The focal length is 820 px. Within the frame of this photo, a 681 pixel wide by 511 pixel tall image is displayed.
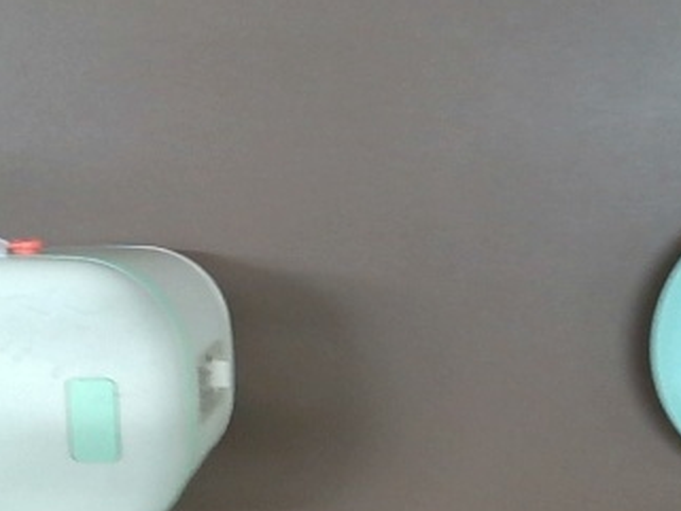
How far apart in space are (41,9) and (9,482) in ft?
1.106

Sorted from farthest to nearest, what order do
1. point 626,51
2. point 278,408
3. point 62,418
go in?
point 278,408
point 626,51
point 62,418

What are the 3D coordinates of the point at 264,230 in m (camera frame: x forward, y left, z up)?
(0.579, 0.054, 0.017)

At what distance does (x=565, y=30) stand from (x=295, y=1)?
0.182 meters

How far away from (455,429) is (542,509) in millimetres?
85

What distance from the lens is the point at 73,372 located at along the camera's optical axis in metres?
0.407

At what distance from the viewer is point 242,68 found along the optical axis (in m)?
0.572

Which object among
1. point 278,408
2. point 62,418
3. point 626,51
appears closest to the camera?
point 62,418

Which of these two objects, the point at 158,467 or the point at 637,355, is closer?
the point at 158,467

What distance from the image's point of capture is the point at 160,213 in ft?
1.921

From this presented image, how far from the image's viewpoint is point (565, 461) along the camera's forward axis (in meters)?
0.569

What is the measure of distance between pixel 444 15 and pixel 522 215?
144mm

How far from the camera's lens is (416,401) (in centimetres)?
57.7

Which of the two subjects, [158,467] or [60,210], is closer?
[158,467]

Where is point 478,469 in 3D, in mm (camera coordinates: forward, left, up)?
(576, -98, -154)

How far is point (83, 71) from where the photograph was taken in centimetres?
58.3

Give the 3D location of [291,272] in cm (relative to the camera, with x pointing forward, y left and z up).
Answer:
(58.0, 3.4, -1.3)

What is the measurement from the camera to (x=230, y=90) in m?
0.574

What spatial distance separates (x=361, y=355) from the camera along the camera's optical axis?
579 millimetres

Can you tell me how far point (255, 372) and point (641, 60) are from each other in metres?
0.339

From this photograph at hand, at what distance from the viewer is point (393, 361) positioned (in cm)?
57.7

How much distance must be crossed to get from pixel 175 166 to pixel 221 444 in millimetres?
204

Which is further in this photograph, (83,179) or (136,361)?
(83,179)
